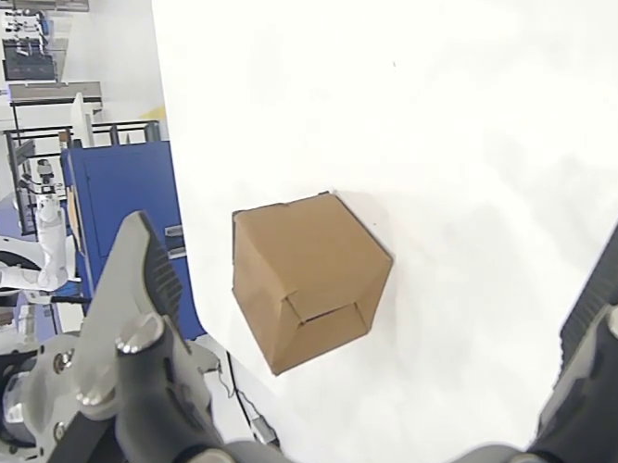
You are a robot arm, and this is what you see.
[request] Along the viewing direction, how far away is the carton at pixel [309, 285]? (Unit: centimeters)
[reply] Roughly 27.0 cm.
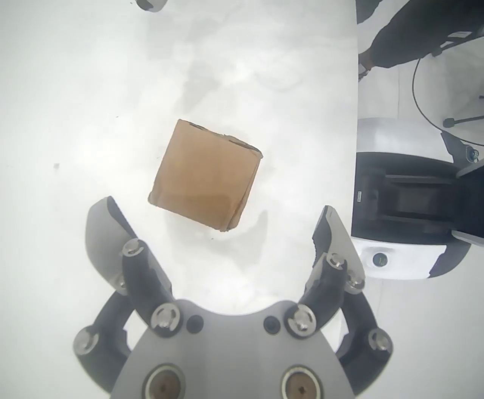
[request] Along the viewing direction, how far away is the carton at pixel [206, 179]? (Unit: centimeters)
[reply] Roughly 15.9 cm.
